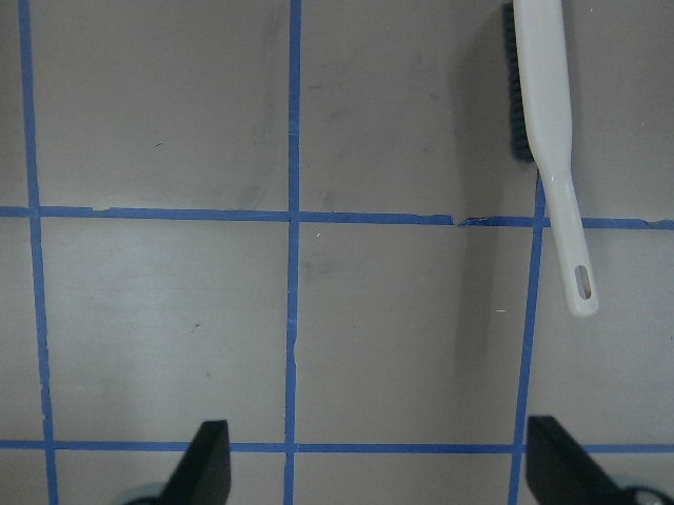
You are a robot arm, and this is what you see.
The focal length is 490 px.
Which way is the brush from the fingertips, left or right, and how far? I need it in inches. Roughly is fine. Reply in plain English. Probably 6 in right.
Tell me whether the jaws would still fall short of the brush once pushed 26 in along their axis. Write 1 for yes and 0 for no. 0
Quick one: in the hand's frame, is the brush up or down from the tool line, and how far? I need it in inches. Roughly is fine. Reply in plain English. Moving 9 in up aligns it.
